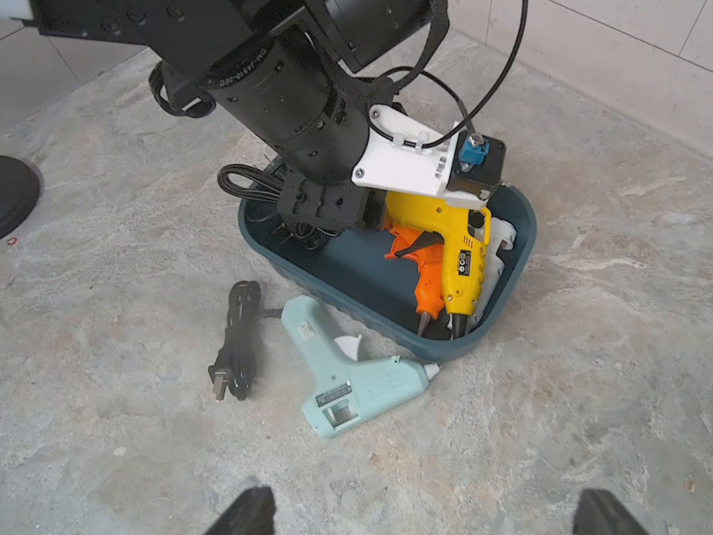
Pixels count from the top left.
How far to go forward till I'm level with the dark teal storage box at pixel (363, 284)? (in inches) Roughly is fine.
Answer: Approx. 13 in
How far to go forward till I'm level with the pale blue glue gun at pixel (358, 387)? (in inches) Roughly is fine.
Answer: Approx. 9 in
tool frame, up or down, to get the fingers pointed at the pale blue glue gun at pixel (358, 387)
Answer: Down
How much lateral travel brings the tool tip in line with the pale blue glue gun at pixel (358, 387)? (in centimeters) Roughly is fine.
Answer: Left by 5 cm
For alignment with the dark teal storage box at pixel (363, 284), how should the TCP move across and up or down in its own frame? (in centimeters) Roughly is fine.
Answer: Left by 6 cm; down by 14 cm
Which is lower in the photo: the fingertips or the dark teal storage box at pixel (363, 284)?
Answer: The fingertips
